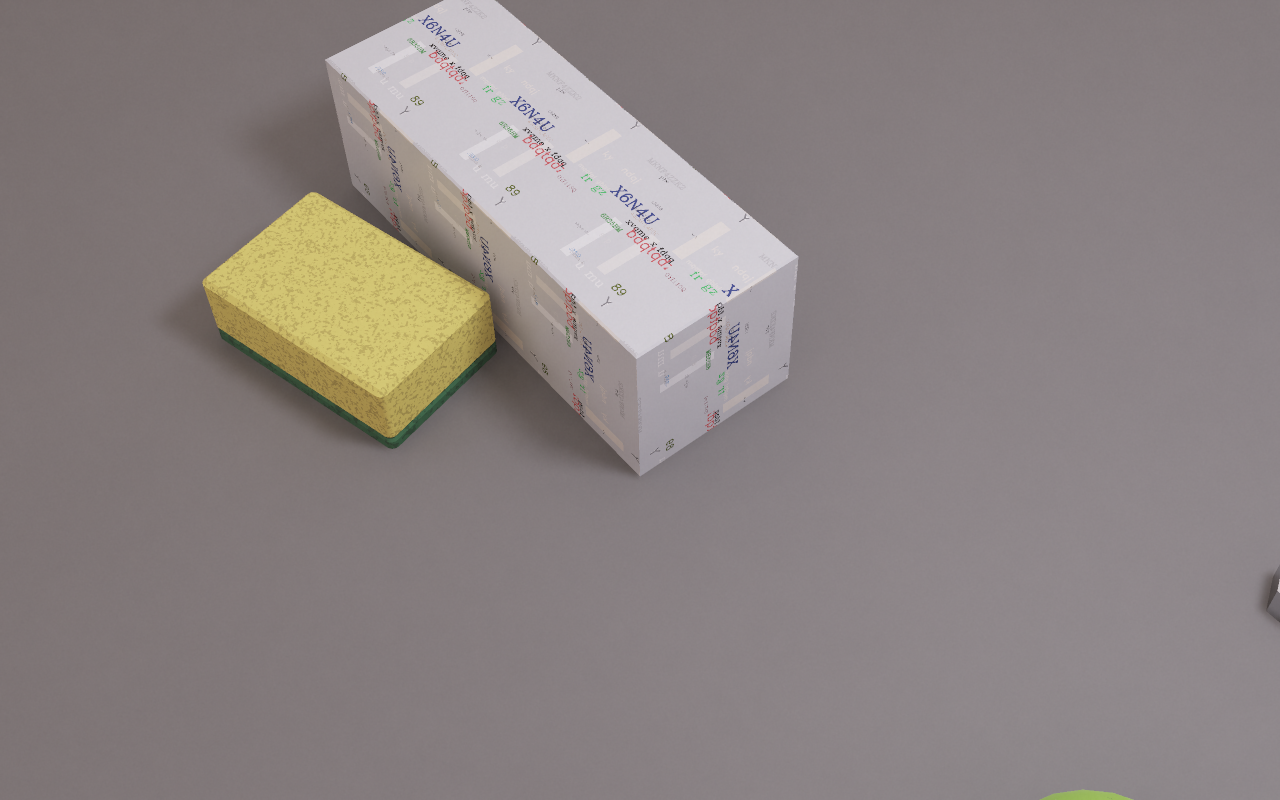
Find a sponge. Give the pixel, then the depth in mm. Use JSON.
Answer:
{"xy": [352, 318], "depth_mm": 605}

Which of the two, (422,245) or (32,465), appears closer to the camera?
(32,465)

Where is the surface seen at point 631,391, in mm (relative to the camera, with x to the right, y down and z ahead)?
(-3, -3, 564)

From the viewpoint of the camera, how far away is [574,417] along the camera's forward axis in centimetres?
61.8

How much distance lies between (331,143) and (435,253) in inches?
3.71

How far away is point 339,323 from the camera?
603 mm

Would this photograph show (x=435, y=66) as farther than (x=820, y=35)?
No

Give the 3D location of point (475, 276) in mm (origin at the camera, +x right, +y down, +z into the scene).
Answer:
(-64, -48, 631)

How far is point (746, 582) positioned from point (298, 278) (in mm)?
205

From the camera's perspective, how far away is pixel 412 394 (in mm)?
600

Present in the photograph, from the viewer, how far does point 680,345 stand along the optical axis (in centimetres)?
55.9

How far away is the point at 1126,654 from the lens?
1.812 feet

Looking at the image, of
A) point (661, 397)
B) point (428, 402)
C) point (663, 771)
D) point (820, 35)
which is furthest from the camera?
point (820, 35)

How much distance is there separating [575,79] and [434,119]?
0.06 metres

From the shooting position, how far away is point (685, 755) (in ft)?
1.75

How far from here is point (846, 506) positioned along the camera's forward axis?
591 mm

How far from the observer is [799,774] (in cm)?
52.8

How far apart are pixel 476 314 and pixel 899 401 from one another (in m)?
0.16
